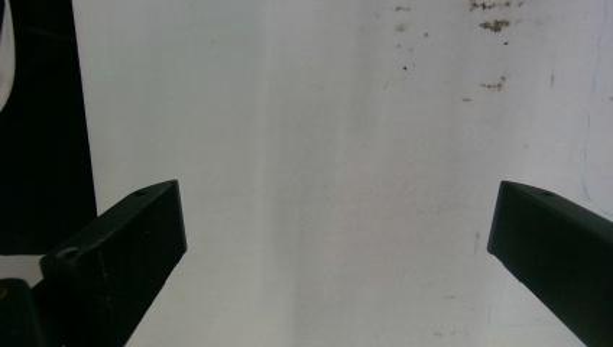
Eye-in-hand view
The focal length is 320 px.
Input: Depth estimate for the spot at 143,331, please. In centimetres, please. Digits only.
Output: 20.7
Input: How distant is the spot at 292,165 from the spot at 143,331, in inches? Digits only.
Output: 5.9
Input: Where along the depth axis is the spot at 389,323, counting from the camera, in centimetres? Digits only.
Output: 20.7
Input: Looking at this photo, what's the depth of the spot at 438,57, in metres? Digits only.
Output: 0.181
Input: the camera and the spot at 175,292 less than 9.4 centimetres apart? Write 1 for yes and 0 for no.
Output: 0
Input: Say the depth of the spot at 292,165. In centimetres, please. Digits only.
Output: 19.0
